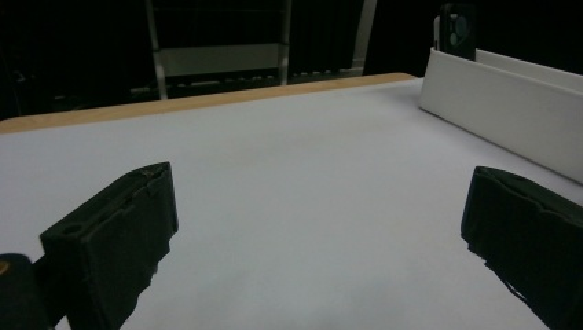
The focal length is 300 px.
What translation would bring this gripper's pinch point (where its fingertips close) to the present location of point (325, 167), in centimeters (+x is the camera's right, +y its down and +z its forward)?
(2.8, -0.6, 21.9)

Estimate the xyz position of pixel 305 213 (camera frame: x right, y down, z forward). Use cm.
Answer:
(1.3, 4.3, 26.7)

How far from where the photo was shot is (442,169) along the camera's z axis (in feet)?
1.140

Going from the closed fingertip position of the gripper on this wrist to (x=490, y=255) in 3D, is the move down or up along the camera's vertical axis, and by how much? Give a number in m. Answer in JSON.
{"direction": "down", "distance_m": 0.017}

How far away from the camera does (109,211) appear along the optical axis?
0.209ft

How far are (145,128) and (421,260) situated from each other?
13.38 inches

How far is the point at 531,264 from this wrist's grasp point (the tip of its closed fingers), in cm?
6.6

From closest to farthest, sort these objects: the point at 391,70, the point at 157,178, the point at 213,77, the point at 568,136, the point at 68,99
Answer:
the point at 157,178, the point at 568,136, the point at 391,70, the point at 68,99, the point at 213,77

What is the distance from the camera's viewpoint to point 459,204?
296 mm

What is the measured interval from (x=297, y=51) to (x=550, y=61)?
5.689ft

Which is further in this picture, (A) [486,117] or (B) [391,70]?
(B) [391,70]

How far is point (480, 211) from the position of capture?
0.278 feet

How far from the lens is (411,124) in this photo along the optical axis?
0.449m

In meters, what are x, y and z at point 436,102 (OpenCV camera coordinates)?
(0.229, -0.100, 0.470)

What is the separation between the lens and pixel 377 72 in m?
1.525

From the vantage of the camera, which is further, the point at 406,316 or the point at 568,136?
the point at 568,136

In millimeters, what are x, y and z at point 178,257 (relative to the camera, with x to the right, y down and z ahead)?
(-83, 67, 217)

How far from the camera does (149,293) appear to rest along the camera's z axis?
19.3 cm

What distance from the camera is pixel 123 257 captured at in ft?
0.216

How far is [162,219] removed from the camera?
0.082 metres

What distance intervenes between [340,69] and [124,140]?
2.490 metres

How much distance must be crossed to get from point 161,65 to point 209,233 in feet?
5.194

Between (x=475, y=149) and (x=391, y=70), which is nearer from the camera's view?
(x=475, y=149)

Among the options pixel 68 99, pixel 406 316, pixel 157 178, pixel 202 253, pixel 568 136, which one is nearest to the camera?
pixel 157 178

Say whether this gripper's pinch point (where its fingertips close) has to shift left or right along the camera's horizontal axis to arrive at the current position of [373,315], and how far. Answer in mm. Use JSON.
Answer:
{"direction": "right", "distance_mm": 43}

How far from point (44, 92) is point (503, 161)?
6.595 ft

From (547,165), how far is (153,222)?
455 millimetres
